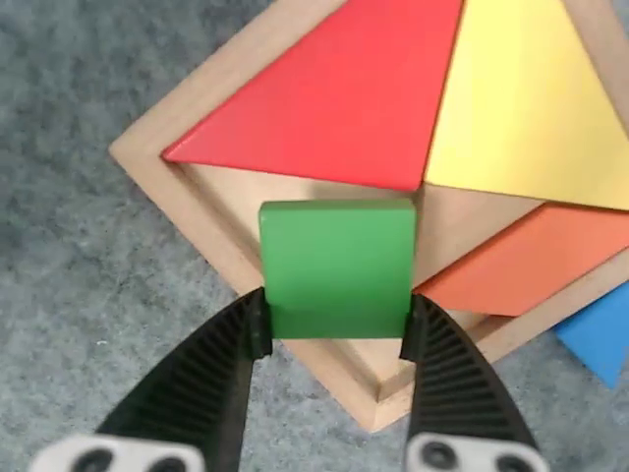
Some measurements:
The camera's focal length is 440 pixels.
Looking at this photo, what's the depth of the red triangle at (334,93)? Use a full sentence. The z-distance from the camera to the red triangle at (334,93) is 0.114 m.
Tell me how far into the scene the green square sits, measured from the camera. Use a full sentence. The picture puts the green square at a depth of 0.111 m.
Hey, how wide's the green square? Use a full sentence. The width of the green square is 0.038 m.
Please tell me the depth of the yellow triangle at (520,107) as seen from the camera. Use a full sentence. Along the camera's viewing axis, the yellow triangle at (520,107) is 0.115 m out.
